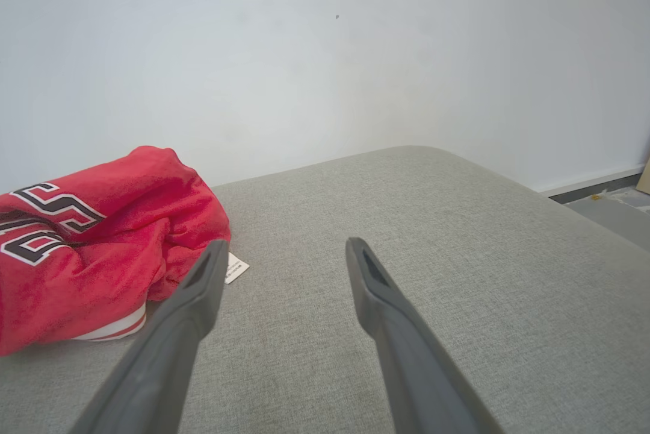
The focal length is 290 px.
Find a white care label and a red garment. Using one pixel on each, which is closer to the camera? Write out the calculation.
White care label: pixel (237, 266), depth: about 26.4 cm
Red garment: pixel (39, 288), depth: about 19.1 cm
Compare the depths: 19.1 < 26.4
Closer: red garment
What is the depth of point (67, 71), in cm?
48.9
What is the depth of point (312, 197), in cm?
36.1
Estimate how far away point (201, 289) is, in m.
0.086
